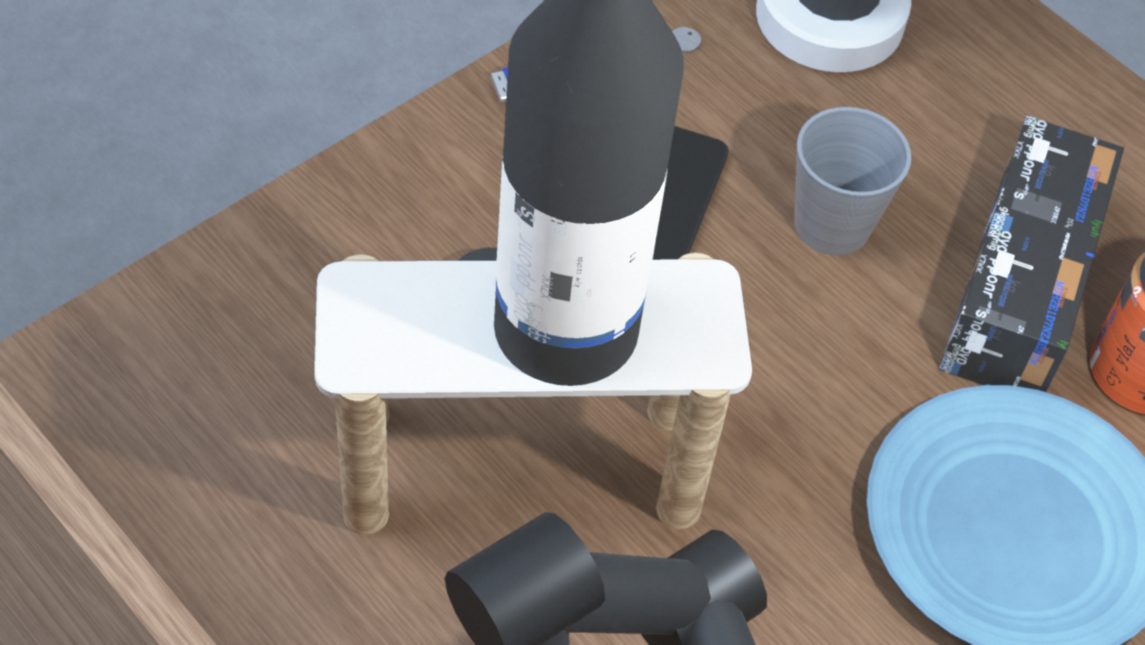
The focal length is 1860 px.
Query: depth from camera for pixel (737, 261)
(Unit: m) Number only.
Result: 1.36
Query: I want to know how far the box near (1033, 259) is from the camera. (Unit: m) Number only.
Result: 1.29
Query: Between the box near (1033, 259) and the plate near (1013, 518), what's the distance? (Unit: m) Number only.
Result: 0.18
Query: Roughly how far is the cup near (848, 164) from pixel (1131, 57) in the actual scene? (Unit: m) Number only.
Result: 1.46
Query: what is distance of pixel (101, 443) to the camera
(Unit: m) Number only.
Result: 1.24
